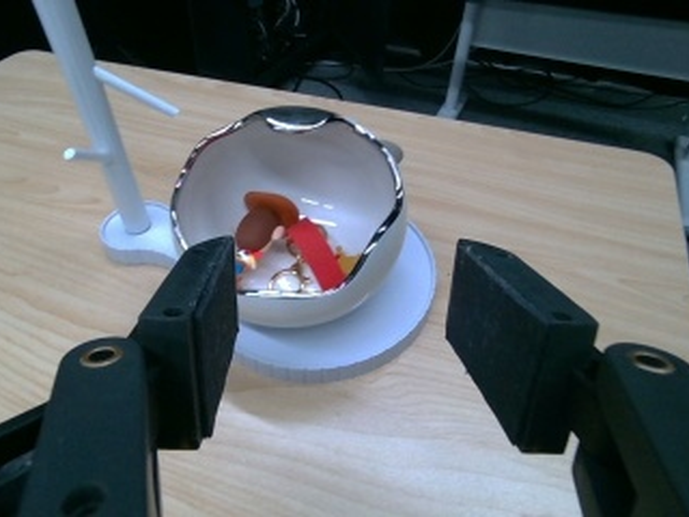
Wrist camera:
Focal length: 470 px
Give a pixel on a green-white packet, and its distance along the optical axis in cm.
not in view
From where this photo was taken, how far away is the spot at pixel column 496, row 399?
8.7 cm
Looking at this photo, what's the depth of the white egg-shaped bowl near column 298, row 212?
31.2 cm
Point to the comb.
not in frame
